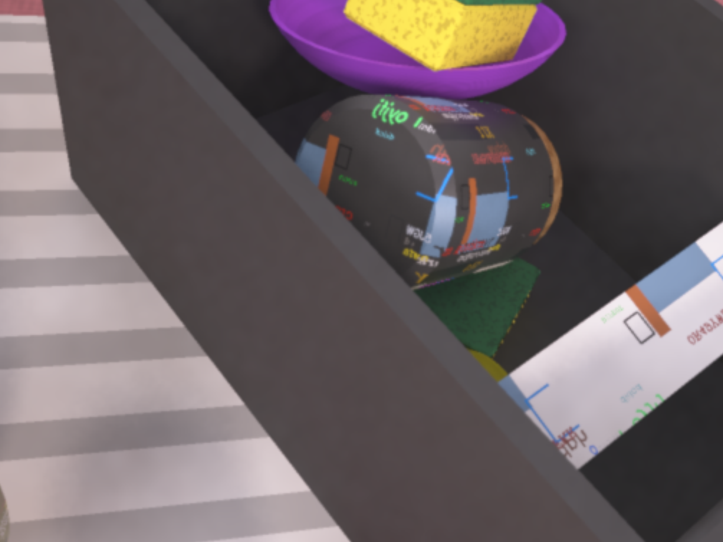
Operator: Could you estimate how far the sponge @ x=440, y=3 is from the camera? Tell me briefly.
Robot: Approximately 384 mm.
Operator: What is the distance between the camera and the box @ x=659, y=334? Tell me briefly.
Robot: Roughly 374 mm from the viewpoint.
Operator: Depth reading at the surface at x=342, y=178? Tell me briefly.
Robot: Depth: 379 mm.
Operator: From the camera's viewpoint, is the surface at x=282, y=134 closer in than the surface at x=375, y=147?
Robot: Nope.
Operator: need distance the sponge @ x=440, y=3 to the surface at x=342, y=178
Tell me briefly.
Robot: 88 mm
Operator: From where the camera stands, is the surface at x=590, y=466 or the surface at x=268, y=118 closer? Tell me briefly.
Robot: The surface at x=590, y=466, it seems.
